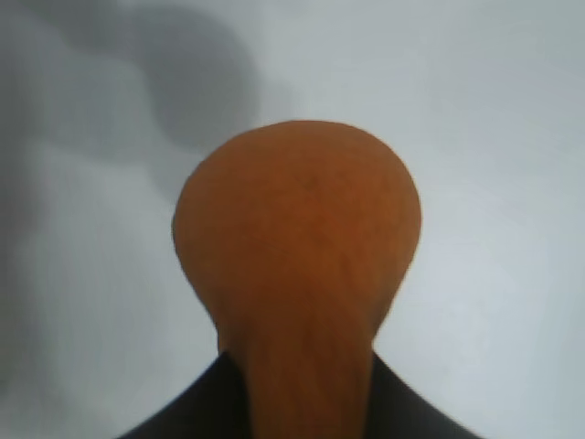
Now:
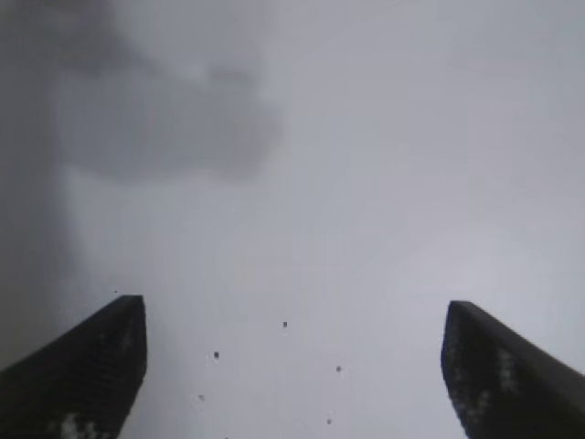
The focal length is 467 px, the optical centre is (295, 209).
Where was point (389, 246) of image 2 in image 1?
[459, 322]
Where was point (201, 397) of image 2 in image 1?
out of view
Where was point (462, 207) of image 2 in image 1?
[529, 291]
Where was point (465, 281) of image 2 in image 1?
[529, 361]
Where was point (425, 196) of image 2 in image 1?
[495, 278]
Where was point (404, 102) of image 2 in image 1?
[479, 194]
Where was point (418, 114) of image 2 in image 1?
[491, 205]
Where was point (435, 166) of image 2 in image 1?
[505, 253]
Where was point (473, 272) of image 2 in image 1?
[536, 353]
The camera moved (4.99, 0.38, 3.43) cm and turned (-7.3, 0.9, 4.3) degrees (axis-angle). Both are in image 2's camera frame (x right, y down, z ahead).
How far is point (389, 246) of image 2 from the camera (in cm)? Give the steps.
In image 1: (459, 322)
Lens distortion: small
With the camera's turn undone = (459, 322) rotated by (7.3, -0.9, -4.3) degrees = (453, 248)
Parallax in x = 453 - 389 = 64 px
Pixels from centre = 453 - 295 = 158 px
Depth = (focal length × move right - pixels from centre × move ahead) / parallax = (467 × 4.99 - 158 × 3.43) / 64 = (2330.33 - 541.94) / 64 = 1788.39 / 64 = 27.9 cm
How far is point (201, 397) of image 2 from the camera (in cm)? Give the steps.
In image 1: out of view, so can't triangulate
Depth ≈ 31.3 cm
